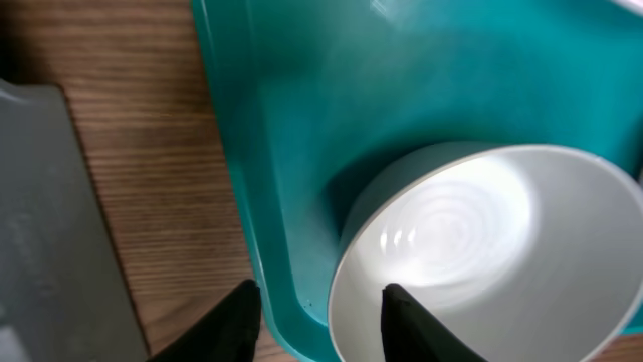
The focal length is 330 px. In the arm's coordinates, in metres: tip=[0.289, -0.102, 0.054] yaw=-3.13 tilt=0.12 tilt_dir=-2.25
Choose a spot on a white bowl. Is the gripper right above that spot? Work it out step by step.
White bowl: pixel (500, 230)
Where the gripper would land: (310, 207)
Offset right in the image ≈ 0.095 m
Offset up in the image ≈ -0.014 m
Image right, in the arm's axes = (cos(yaw), sin(yaw)) = (cos(-3.13), sin(-3.13)) = (-1.000, -0.012)
Image up, in the arm's axes = (-sin(yaw), cos(yaw)) = (0.012, -1.000)
Move = offset right × image right + offset up × image up = 0.095 × (-1.000, -0.012) + (-0.014) × (0.012, -1.000) = (-0.095, 0.013) m
New position = tip + move = (0.289, -0.102) + (-0.095, 0.013) = (0.194, -0.089) m
Distance to move = √((-0.095)² + 0.013²) = 0.096 m
Lined up (within 0.02 m)? 0.096 ≥ 0.02, so no
